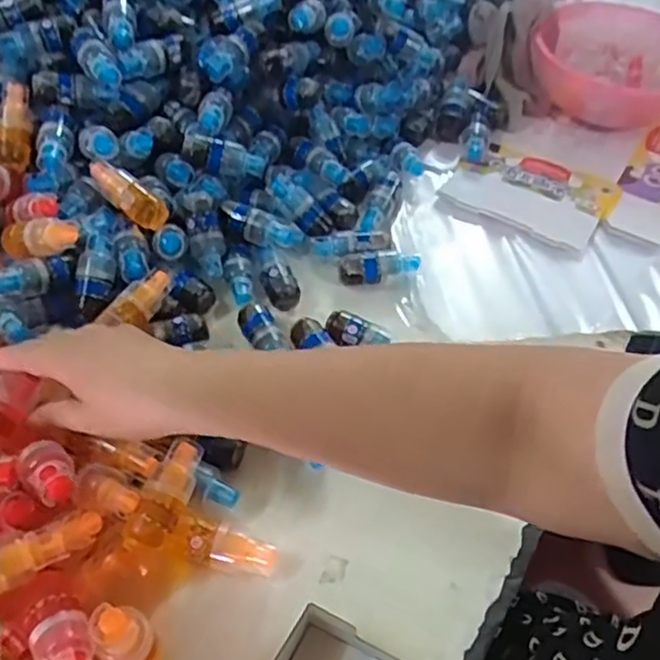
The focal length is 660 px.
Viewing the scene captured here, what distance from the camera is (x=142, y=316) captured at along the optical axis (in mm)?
541

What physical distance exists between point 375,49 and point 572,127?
0.26 metres

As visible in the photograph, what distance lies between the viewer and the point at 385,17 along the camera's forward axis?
2.481ft

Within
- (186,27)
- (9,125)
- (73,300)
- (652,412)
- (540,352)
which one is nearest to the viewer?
(652,412)

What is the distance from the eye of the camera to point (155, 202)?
0.59 meters

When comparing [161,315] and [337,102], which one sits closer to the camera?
[161,315]

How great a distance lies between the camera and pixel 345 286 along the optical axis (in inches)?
24.78

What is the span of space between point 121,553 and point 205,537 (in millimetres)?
55

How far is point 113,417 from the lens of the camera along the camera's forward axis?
398 millimetres

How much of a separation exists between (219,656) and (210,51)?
540 millimetres

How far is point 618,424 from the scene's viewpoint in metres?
0.29

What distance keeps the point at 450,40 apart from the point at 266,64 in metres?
0.29

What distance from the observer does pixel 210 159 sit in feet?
2.07

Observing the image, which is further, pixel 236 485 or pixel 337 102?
pixel 337 102

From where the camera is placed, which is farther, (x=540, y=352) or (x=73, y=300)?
(x=73, y=300)

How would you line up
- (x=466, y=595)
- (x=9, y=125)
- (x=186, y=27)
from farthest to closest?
(x=186, y=27) → (x=9, y=125) → (x=466, y=595)

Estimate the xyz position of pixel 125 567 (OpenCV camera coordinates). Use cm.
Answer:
(-13.2, 15.3, 42.3)

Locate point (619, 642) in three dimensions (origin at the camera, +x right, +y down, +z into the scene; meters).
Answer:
(0.113, 0.122, 0.256)

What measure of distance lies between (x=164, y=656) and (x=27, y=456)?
15.4 cm

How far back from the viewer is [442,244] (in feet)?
2.17

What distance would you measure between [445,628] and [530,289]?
0.34 m

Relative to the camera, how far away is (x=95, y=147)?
59.6 cm

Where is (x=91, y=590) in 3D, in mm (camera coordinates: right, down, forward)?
(-150, 164, 412)
